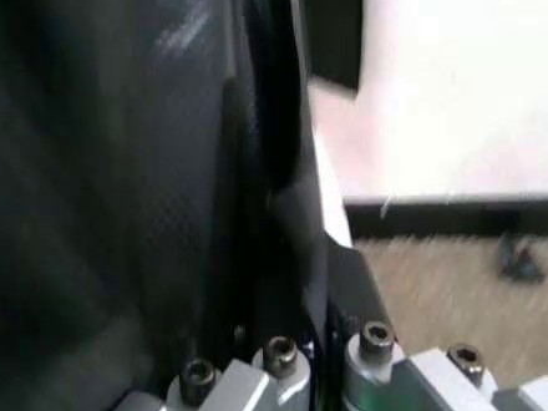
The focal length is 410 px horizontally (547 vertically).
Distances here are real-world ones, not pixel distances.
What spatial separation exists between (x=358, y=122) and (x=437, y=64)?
0.097 metres

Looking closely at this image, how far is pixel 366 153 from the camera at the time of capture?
51.5 centimetres

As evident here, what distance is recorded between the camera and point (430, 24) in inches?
16.61

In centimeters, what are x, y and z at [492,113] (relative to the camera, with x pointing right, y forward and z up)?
(24.1, 46.4, 7.5)

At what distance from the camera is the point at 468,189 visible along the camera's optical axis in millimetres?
523

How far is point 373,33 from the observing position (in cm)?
43.5

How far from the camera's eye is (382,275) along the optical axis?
0.528m

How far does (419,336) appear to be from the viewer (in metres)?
0.473

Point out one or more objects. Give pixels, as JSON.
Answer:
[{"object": "bag", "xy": [46, 184]}]

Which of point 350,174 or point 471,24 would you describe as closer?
point 471,24

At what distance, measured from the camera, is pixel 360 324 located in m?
0.098

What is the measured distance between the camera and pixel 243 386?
0.248ft

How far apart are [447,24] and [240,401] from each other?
42.2cm

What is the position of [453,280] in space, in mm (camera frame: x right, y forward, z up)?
(220, 504, -70)

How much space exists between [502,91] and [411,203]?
0.480ft

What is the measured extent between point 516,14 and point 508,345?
0.844ft
